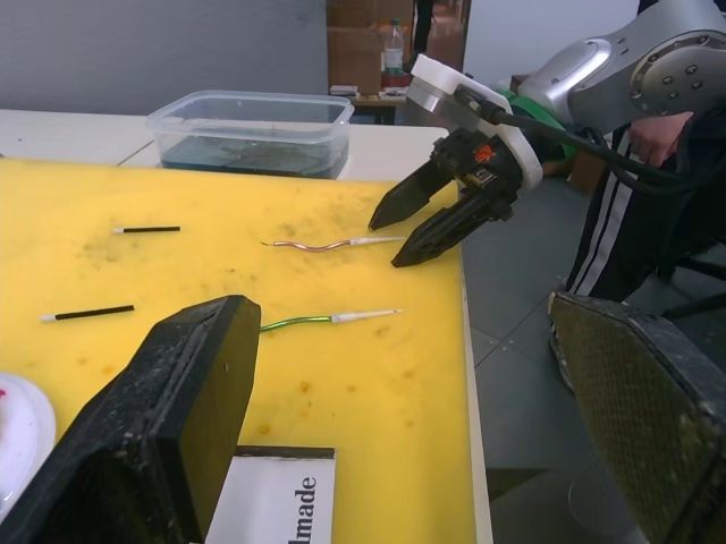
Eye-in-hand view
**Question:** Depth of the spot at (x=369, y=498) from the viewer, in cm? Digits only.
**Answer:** 18.4

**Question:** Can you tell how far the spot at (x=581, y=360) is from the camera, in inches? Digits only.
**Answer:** 3.5

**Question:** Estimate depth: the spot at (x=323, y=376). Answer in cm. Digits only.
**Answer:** 23.5

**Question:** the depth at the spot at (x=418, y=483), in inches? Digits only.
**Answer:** 7.5

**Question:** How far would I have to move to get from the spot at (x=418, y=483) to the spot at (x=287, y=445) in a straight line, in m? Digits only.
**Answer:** 0.060

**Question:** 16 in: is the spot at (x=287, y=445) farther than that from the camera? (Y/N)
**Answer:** N

